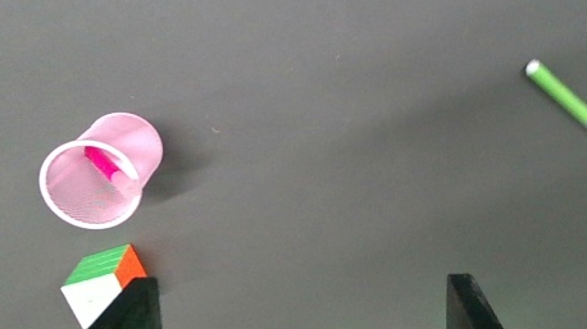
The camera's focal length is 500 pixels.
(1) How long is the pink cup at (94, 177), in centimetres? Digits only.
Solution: 12.5
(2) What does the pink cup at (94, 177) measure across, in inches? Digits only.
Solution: 3.3
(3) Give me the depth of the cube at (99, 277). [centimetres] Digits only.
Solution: 53.4
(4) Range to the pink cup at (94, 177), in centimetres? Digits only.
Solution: 51.5
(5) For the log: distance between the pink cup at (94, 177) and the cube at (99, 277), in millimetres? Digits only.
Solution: 112
